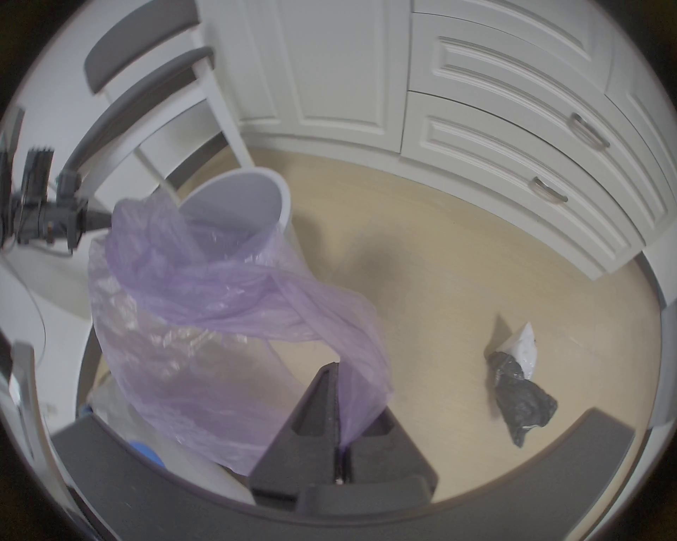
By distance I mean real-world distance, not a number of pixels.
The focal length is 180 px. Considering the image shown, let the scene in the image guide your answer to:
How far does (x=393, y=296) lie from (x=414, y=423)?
0.249 meters

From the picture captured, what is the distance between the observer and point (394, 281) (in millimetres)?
380

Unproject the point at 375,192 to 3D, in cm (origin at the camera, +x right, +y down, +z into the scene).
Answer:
(11.1, -23.1, 50.5)

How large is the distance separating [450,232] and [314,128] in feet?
1.750

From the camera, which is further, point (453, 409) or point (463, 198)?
point (463, 198)

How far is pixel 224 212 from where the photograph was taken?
0.281m

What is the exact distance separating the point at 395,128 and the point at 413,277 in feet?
1.268

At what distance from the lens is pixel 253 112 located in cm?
54.1

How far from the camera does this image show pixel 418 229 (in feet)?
1.418

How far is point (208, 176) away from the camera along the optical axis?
2.315 feet

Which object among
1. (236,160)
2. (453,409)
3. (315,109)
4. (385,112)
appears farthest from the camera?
(236,160)

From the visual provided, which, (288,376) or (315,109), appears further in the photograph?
(315,109)

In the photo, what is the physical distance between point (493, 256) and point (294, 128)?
2.448 feet

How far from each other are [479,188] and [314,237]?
471 mm

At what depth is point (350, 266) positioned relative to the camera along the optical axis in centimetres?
40.9

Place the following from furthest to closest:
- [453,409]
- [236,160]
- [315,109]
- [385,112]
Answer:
[236,160], [315,109], [385,112], [453,409]

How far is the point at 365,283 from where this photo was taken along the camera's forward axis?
387mm

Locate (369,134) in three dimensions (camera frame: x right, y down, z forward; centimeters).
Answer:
(8.9, -39.2, 44.5)

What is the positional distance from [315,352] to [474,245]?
452 millimetres

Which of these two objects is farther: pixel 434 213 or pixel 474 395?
pixel 434 213

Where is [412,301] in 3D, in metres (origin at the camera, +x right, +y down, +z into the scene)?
(0.152, 0.061, 0.357)

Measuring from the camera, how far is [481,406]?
241mm

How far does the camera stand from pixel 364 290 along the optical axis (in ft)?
1.247
